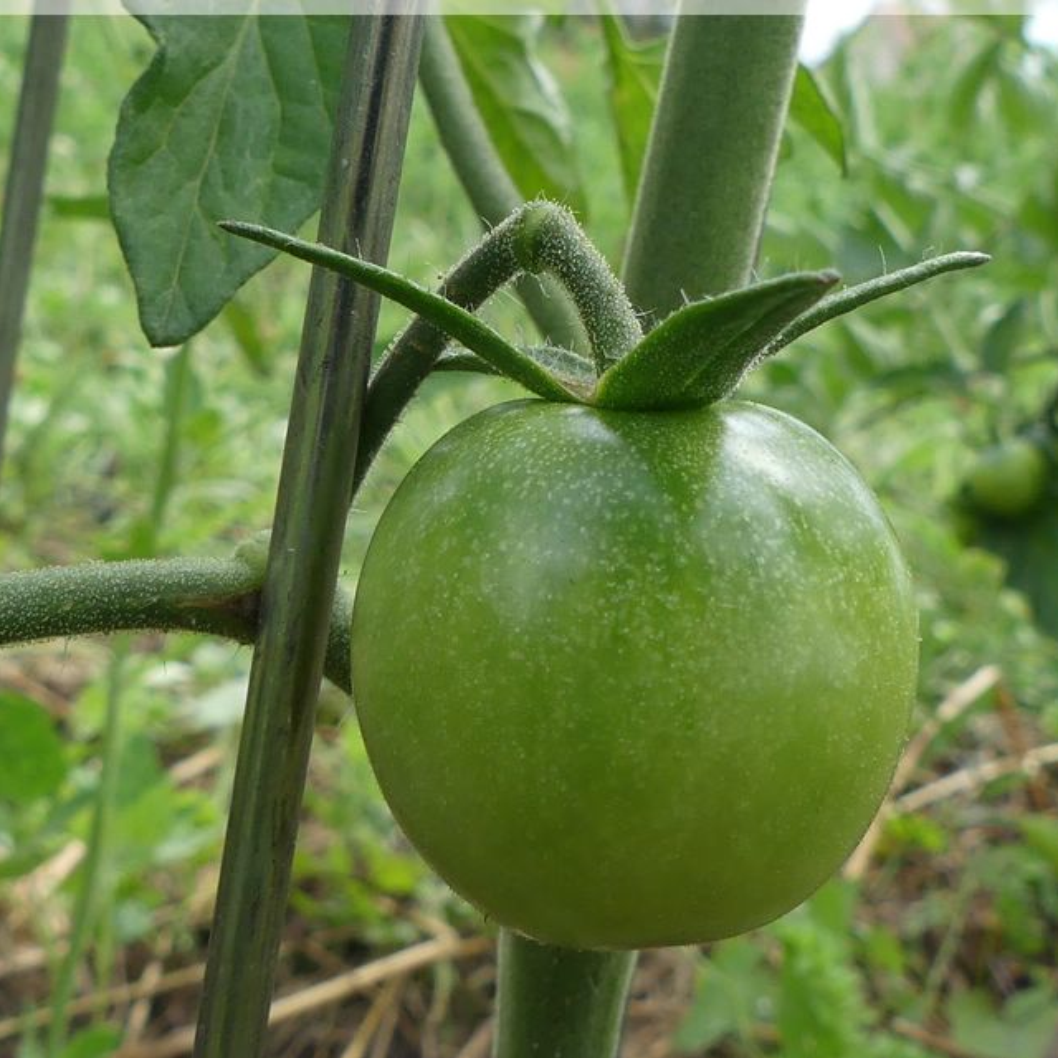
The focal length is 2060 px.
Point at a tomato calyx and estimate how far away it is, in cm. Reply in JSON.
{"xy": [612, 328], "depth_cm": 22.5}
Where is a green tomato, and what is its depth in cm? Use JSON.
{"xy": [635, 668], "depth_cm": 21.0}
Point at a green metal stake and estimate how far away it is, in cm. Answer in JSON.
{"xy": [303, 561], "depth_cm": 22.5}
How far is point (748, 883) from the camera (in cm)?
21.8
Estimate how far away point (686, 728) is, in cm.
21.0
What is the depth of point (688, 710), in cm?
21.0
